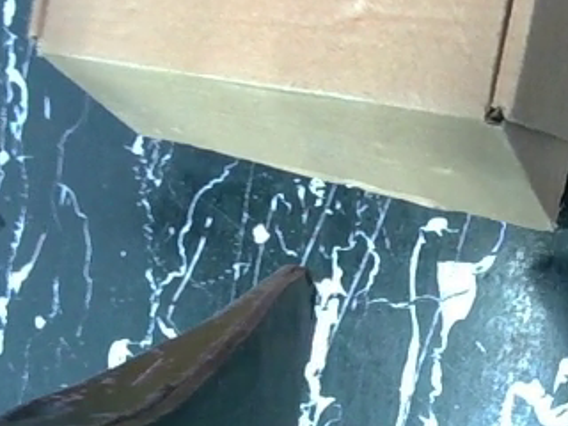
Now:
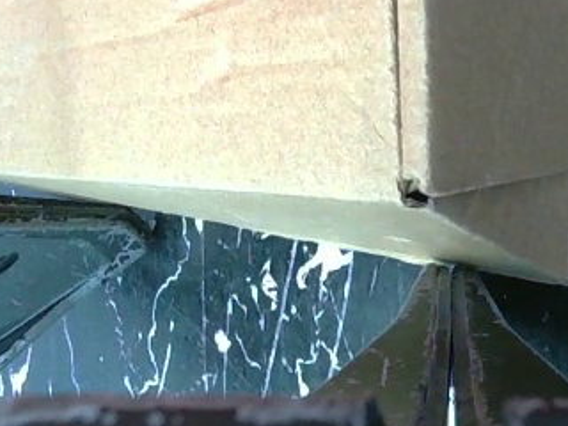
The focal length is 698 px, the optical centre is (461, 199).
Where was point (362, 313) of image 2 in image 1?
[402, 208]
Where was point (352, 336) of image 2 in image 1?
[391, 226]
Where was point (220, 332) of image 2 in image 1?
[260, 226]
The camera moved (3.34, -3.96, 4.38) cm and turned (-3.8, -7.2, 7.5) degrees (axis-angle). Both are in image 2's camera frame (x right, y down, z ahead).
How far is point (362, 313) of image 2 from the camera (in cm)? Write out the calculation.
Same point in image 1: (402, 208)
Lens distortion: small
With the camera's turn undone = (402, 208) rotated by (3.8, 7.2, -7.5) degrees = (488, 164)
Disparity in y = 164 - 313 = -149 px
Pixels from centre = 164 - 199 = -35 px
Depth = (focal length * move down - pixels from centre * move ahead) / disparity = (698 * (-3.96) - (-35) * 4.38) / (-149) = (-2764.08 - (-153.3)) / (-149) = -2610.78 / (-149) = 17.5 cm
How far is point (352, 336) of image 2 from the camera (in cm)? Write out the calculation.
Same point in image 1: (391, 226)
Lens distortion: small
With the camera's turn undone = (391, 226) rotated by (3.8, 7.2, -7.5) degrees = (480, 183)
Disparity in y = 183 - 336 = -153 px
Pixels from centre = 183 - 199 = -16 px
Depth = (focal length * move down - pixels from centre * move ahead) / disparity = (698 * (-3.96) - (-16) * 4.38) / (-153) = (-2764.08 - (-70.08)) / (-153) = -2694 / (-153) = 17.6 cm
